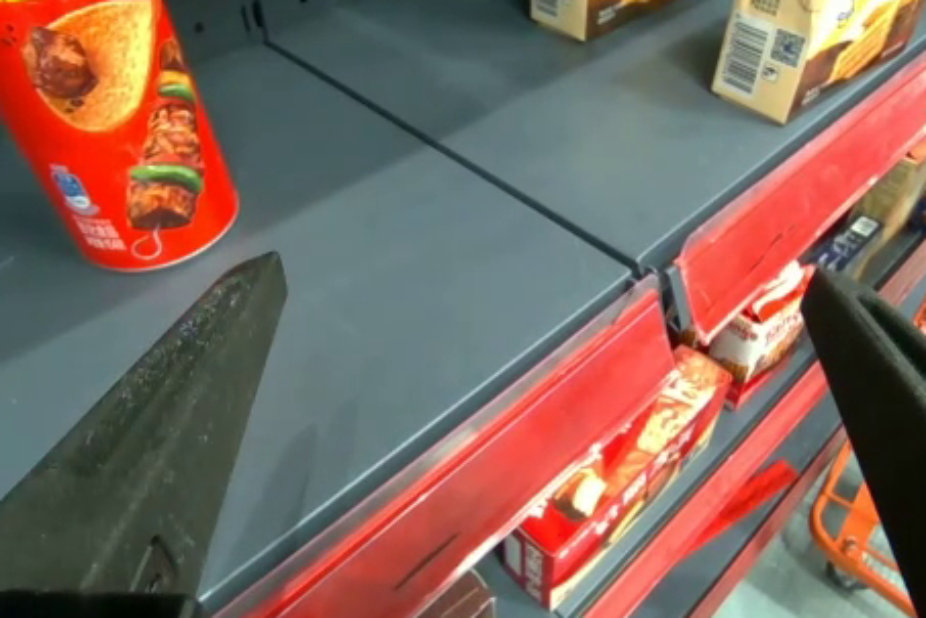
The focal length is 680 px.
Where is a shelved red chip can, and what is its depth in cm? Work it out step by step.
Pixel: (52, 7)
Edge pixels: (6, 121), (179, 47)
Size in pixels = sqrt((179 - 6)**2 + (121 - 47)**2) = 188 px
True size ~ 6.1 cm
Depth = focal length * true size / size in pixels = 680 * 6.1 / 188 = 22.1 cm
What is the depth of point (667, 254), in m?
0.270
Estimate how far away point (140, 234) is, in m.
0.254
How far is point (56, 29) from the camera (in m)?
0.205
